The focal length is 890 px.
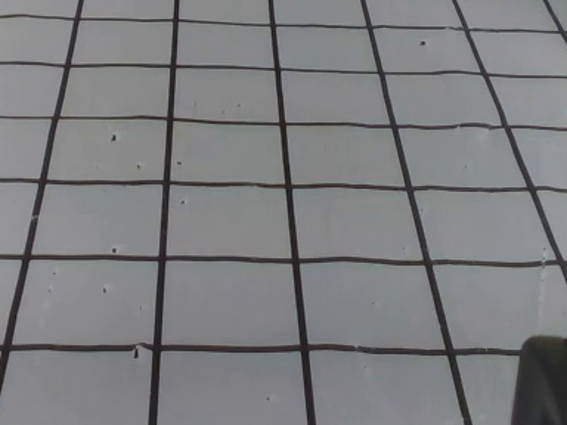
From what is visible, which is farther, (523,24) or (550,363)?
(523,24)

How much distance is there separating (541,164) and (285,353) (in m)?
0.19

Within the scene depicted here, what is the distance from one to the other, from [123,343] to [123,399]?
28mm

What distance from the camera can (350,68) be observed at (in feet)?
1.77

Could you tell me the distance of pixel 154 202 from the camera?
0.44 metres

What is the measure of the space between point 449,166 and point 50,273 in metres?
0.21

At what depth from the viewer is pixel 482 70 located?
54.8cm

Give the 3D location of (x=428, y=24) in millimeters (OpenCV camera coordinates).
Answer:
(94, -122, 581)

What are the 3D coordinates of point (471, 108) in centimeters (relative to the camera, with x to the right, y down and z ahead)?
(10.8, -6.0, 51.7)

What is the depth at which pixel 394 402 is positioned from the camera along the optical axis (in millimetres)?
368

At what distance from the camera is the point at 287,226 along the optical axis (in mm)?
436

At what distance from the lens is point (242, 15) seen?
1.893ft

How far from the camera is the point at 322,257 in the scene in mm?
423

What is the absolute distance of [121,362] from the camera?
37.2cm

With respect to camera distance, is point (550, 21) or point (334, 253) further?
point (550, 21)

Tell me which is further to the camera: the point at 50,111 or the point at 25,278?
the point at 50,111

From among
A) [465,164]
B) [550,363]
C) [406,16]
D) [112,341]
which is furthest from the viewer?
[406,16]

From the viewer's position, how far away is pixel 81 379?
364 mm

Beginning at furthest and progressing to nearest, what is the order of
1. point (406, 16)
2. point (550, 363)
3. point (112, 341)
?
1. point (406, 16)
2. point (112, 341)
3. point (550, 363)

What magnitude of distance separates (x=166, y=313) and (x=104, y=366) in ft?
0.12

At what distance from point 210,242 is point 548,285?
0.16m

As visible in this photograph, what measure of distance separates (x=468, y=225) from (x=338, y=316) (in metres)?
0.09

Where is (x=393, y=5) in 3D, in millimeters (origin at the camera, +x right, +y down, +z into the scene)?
(74, -139, 597)
